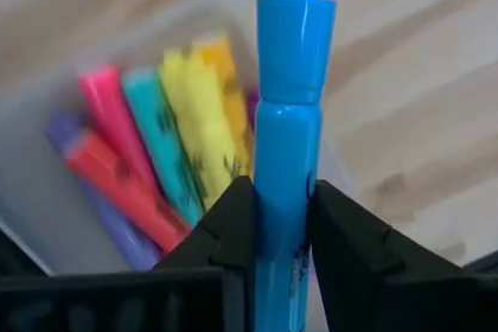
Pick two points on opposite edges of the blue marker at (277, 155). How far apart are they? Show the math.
Real span ≈ 1.5 cm
Opposite edges: (255, 153), (318, 159)
Span in the image = sqrt((318 - 255)^2 + (159 - 153)^2) = 63 px
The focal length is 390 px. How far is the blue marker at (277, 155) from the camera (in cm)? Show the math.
Depth = focal length * real span / span in the image = 390 * 1.5 / 63 = 9.3 cm
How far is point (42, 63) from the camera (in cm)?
18.7
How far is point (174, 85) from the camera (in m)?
0.178
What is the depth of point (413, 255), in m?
0.065
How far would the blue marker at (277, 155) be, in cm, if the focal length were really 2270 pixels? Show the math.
Depth = focal length * real span / span in the image = 2270 * 1.5 / 63 = 54.0 cm
